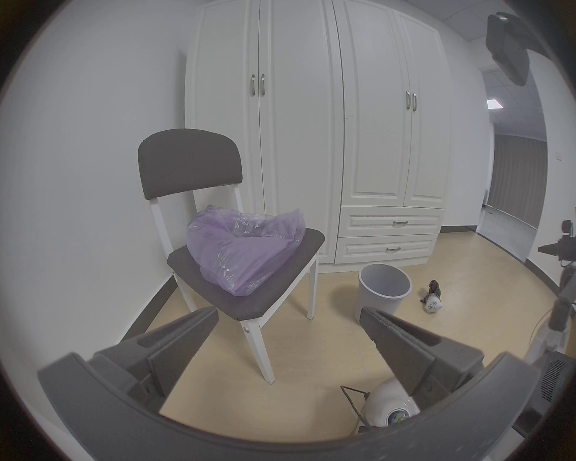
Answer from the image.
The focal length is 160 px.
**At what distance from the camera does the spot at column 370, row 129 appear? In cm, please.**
Estimated at 63.8 centimeters.

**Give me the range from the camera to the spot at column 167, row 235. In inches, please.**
Close to 16.3 inches.

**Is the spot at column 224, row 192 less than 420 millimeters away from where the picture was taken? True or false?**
false

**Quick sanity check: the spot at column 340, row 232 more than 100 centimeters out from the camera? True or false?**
false

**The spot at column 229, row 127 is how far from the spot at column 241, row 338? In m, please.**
Around 0.968 meters.

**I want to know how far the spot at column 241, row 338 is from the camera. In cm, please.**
Its depth is about 58.3 centimeters.

